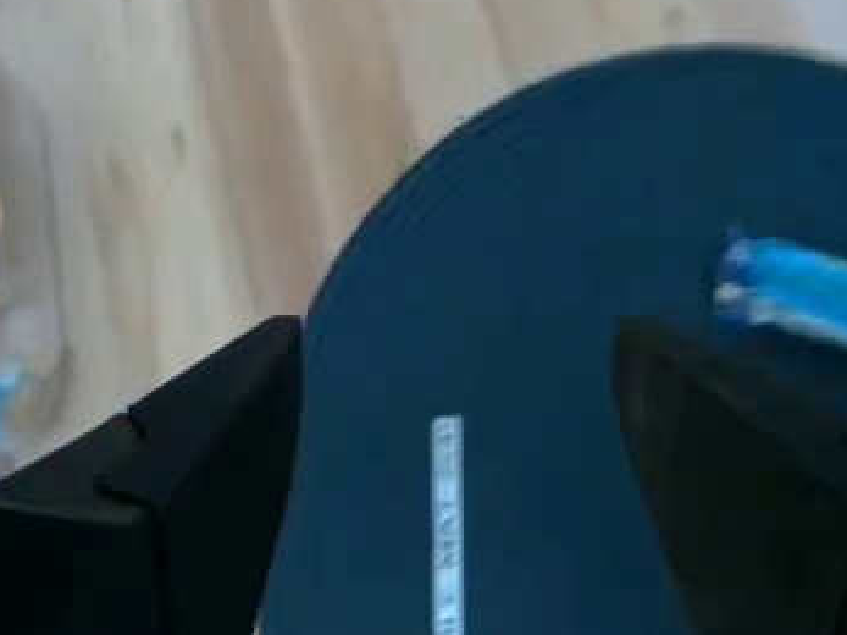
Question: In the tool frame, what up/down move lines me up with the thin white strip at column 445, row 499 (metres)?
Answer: down: 0.140 m

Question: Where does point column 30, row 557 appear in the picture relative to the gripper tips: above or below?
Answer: below

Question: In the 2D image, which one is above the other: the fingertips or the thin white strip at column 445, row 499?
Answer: the fingertips

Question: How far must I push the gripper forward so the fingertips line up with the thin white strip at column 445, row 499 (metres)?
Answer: 0.139 m

